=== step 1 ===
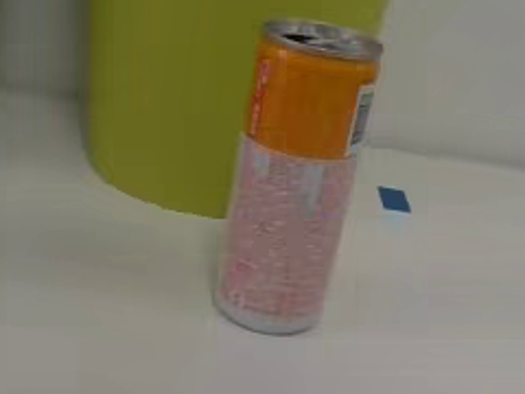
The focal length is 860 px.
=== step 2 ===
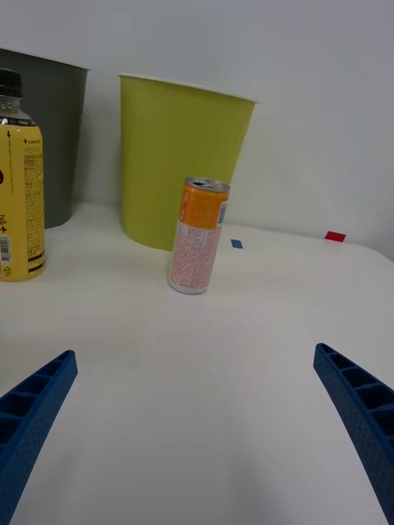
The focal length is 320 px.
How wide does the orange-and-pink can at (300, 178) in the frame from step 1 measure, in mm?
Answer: 50 millimetres.
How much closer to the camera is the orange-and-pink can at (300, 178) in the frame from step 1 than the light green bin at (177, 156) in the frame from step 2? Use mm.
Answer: 71 millimetres.
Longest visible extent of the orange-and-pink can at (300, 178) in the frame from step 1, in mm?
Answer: 140 millimetres.
